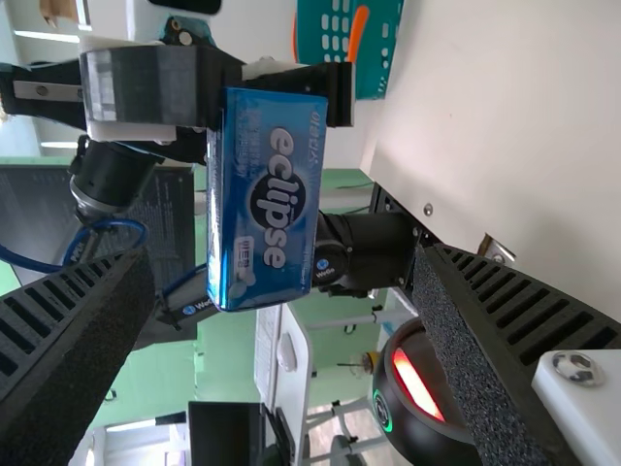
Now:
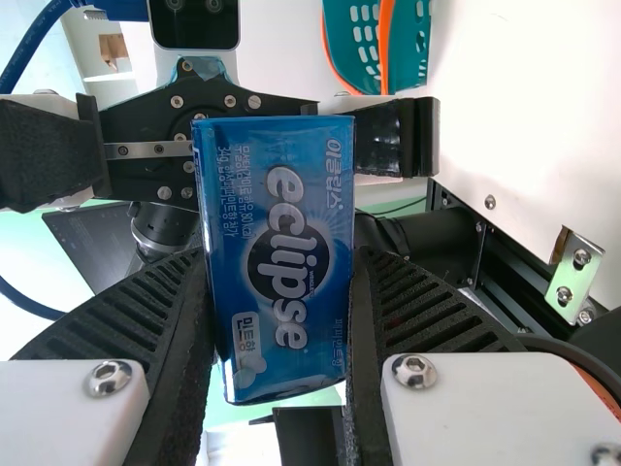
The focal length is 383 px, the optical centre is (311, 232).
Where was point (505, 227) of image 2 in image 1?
[437, 233]
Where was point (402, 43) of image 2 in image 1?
[368, 56]
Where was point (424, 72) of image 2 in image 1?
[383, 88]
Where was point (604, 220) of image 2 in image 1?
[519, 230]
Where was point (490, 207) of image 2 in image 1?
[428, 214]
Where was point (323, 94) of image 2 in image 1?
hidden
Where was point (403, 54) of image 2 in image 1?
[367, 66]
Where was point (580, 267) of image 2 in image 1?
hidden
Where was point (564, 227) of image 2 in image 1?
[486, 235]
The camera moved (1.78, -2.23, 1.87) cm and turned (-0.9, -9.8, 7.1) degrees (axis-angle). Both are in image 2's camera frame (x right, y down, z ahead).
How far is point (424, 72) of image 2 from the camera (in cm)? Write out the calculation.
Same point in image 1: (383, 88)
Lens distortion: small
Corrected for the turn = (383, 88) rotated by (0.9, 9.8, -7.1) degrees = (434, 62)
Shift in x = 434 - 424 = 10 px
Pixels from centre = 434 - 311 = 123 px
Depth = (focal length * move right - pixels from centre * move ahead) / shift = (383 * 1.78 - 123 * 1.87) / 10 = (681.74 - 230.01) / 10 = 451.73 / 10 = 45.2 cm
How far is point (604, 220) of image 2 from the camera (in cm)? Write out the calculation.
Same point in image 1: (519, 230)
Lens distortion: small
Corrected for the turn = (519, 230) rotated by (0.9, 9.8, -7.1) degrees = (611, 190)
Shift in y = 190 - 220 = -30 px
Pixels from centre = 190 - 232 = -42 px
Depth = (focal length * move down - pixels from centre * move ahead) / shift = (383 * (-2.23) - (-42) * 1.87) / (-30) = (-854.09 - (-78.54)) / (-30) = -775.55 / (-30) = 25.9 cm
